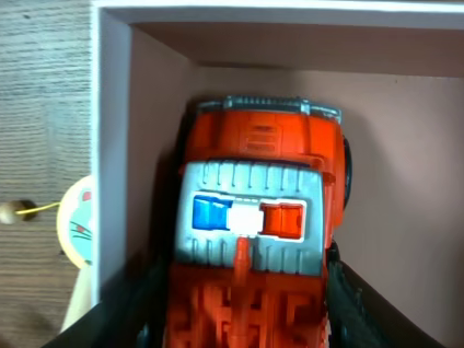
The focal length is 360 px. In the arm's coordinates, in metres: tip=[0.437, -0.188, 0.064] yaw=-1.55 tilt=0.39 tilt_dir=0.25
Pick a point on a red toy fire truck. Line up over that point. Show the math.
Red toy fire truck: pixel (254, 217)
Spot straight below the gripper: (245, 277)
Error right in the picture ≈ 0.002 m
Error up in the picture ≈ 0.018 m
Picture right, in the arm's axes = (cos(yaw), sin(yaw)) = (cos(-1.55), sin(-1.55)) = (0.021, -1.000)
Picture up, in the arm's axes = (-sin(yaw), cos(yaw)) = (1.000, 0.021)
Move = error right × picture right + error up × picture up = 0.002 × (0.021, -1.000) + 0.018 × (1.000, 0.021) = (0.018, -0.002) m
New position = tip + move = (0.437, -0.188) + (0.018, -0.002) = (0.455, -0.190) m
Length of the move = √(0.018² + (-0.002)²) = 0.018 m
Already lined up (within 0.02 m)? 0.018 < 0.02, so yes
